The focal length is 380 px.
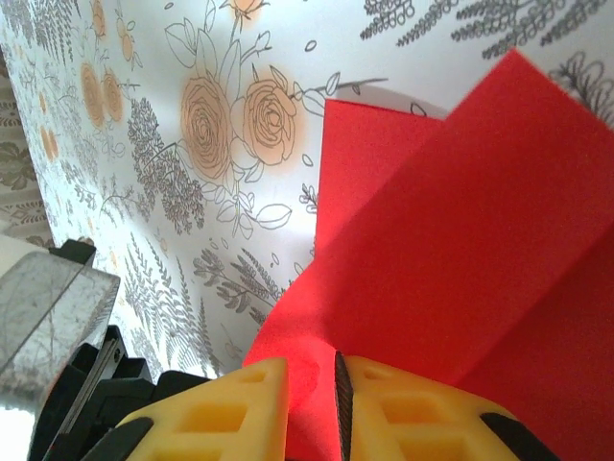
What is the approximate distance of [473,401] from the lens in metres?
0.067

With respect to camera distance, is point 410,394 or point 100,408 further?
point 100,408

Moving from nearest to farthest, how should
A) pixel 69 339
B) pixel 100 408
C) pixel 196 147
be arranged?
pixel 69 339 → pixel 100 408 → pixel 196 147

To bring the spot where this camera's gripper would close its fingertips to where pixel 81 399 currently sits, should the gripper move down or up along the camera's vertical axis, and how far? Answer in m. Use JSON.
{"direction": "down", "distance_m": 0.025}

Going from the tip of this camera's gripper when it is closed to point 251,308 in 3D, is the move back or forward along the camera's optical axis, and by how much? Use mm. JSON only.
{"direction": "forward", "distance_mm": 62}

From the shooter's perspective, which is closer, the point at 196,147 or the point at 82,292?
the point at 82,292

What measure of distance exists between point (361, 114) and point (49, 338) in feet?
0.282

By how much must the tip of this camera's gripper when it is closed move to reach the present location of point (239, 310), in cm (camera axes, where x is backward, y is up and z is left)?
(-7.1, 0.0, 3.2)

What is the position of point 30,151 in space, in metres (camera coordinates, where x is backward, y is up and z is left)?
(-0.512, 0.109, 0.387)

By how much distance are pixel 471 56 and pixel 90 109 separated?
0.263 metres

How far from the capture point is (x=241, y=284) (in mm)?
157

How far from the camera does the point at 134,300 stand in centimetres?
29.3

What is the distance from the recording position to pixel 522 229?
6.3 cm

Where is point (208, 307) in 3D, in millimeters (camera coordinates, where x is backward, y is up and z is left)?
(-188, -39, 51)

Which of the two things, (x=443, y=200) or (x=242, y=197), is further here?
(x=242, y=197)

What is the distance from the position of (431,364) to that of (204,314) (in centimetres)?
14.0

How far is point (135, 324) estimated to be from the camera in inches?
12.23

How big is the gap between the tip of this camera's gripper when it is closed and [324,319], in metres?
0.014

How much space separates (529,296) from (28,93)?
1.703 ft

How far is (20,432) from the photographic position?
0.084m

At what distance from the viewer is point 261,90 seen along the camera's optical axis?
11.6cm

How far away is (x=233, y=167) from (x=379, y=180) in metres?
0.071

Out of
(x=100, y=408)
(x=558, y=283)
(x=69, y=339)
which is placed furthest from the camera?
(x=100, y=408)

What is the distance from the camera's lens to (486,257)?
0.224 feet

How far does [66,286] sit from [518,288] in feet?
0.329

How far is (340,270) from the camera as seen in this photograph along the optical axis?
0.287 feet

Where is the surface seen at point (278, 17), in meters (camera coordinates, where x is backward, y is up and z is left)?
(-0.103, 0.059, 0.009)
